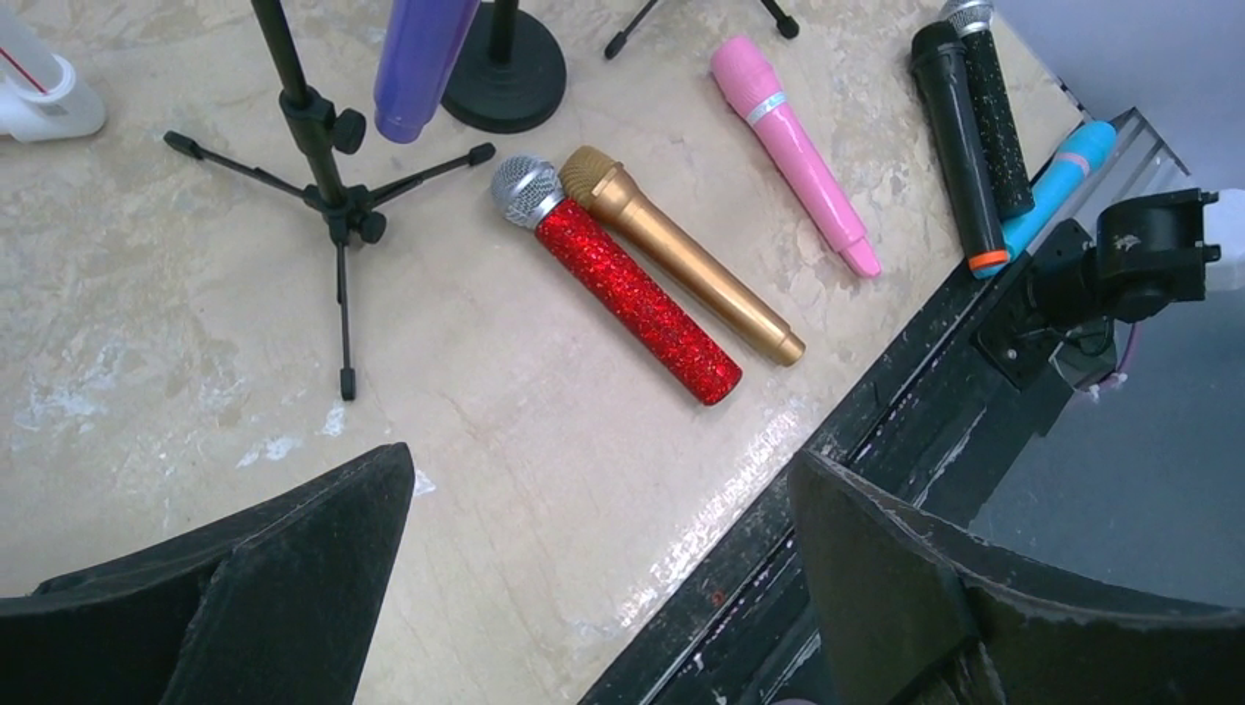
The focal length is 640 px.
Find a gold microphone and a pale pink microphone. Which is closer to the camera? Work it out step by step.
Gold microphone: at (598, 182), depth ≈ 46.1 cm
Pale pink microphone: at (745, 74), depth ≈ 53.0 cm
Compare the depths: 46.1 < 53.0
Closer: gold microphone
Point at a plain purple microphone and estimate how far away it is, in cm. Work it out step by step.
Position in the image: (408, 59)
Edges: (383, 50), (447, 75)
Size in the image = √((447 - 383)² + (75 - 50)²) = 69 px
Real size ≈ 3.0 cm
Depth = focal length · real size / size in the image = 640 · 3.0 / 69 = 27.8 cm
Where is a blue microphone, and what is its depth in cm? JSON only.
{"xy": [1087, 147], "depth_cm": 65.2}
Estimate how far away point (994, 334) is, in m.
0.58
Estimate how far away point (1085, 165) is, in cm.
64.6
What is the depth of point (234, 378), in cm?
40.7
